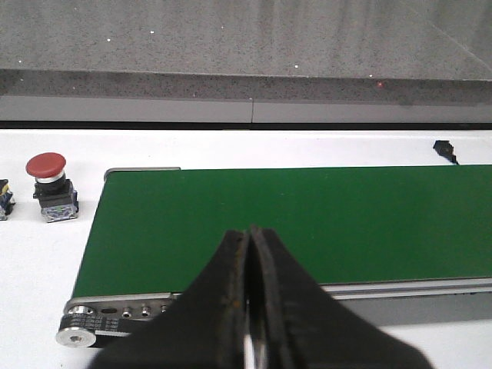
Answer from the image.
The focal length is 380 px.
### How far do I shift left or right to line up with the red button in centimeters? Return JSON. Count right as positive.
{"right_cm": -20.4}

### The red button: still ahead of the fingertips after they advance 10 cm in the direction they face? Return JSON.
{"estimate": true}

